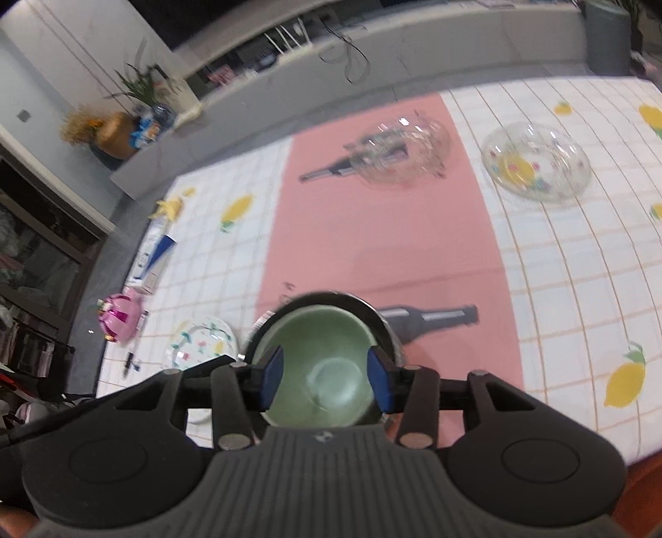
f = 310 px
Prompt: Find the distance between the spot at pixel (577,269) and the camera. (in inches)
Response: 9.1 inches

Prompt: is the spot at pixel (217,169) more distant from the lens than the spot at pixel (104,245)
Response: no

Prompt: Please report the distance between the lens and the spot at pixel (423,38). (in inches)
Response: 39.8 inches

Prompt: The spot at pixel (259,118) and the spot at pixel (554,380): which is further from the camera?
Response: the spot at pixel (259,118)

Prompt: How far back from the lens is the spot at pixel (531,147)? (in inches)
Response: 12.5 inches

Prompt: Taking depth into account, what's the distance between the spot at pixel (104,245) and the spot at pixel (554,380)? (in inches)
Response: 105.3 inches

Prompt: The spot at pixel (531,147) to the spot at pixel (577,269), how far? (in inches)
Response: 7.4 inches

